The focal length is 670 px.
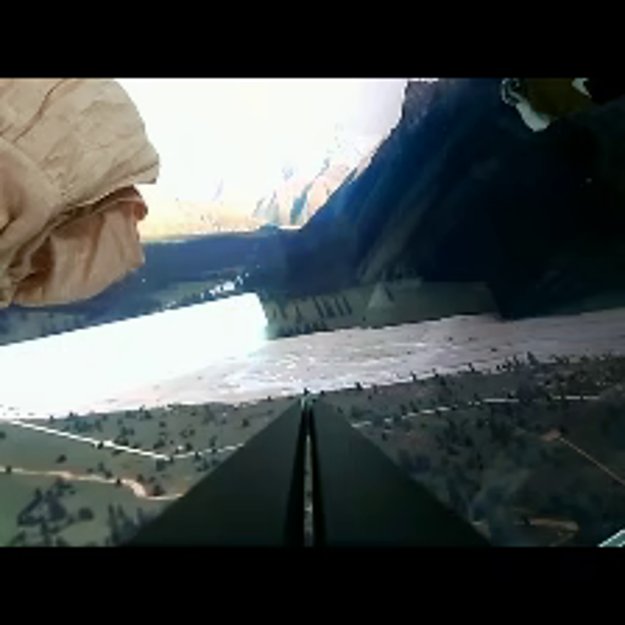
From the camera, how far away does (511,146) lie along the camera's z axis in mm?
939

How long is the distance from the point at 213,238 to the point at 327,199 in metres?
0.16

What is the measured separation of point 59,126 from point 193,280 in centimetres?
18.8

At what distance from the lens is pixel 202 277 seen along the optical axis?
26.01 inches

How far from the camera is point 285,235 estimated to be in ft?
2.37

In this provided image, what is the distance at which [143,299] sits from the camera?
0.63m

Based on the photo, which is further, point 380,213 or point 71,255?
point 380,213

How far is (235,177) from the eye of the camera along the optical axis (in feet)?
2.38

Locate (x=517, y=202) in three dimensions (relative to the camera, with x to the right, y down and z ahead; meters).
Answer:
(0.311, -0.167, 0.922)

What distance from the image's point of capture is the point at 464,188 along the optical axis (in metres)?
0.91

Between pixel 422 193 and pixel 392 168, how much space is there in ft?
0.19

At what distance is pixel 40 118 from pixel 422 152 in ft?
1.66

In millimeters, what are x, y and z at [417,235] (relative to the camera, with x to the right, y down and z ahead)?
(156, -110, 836)

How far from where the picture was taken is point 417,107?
2.927ft

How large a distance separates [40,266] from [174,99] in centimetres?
27.0

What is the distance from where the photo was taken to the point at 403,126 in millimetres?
867

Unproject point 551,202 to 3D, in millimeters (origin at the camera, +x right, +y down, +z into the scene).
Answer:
(357, -167, 922)

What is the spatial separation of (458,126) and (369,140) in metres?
0.16

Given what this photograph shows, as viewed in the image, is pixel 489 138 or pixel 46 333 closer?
pixel 46 333

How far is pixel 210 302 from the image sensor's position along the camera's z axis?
65.4cm

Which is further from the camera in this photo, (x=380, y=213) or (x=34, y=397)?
(x=380, y=213)
